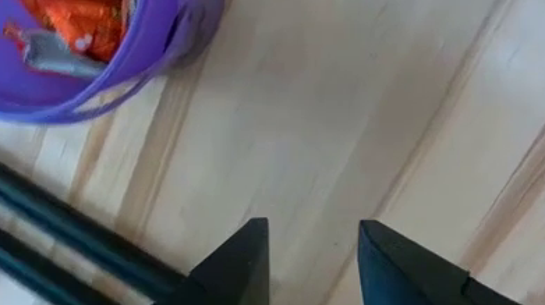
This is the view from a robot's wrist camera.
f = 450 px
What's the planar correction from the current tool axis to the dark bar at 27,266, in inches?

8.1 inches to the left / 5.7 inches down.

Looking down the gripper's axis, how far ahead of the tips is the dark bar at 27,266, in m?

0.207 metres.

